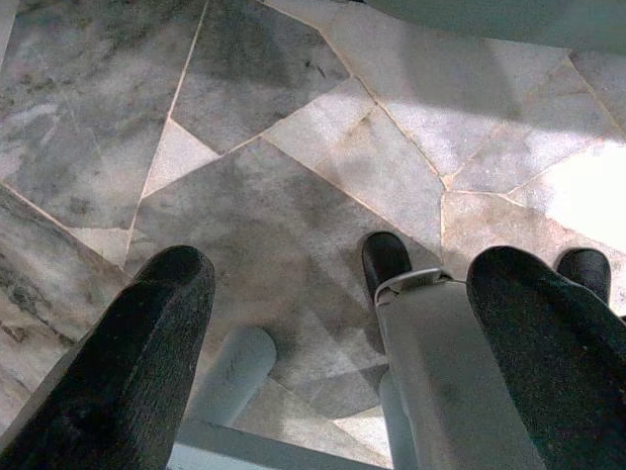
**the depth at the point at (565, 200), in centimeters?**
59

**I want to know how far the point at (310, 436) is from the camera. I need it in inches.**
27

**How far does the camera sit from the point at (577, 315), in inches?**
3

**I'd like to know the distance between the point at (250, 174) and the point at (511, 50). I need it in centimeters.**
42

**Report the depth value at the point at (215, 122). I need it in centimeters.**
64

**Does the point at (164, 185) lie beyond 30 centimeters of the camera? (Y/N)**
Y

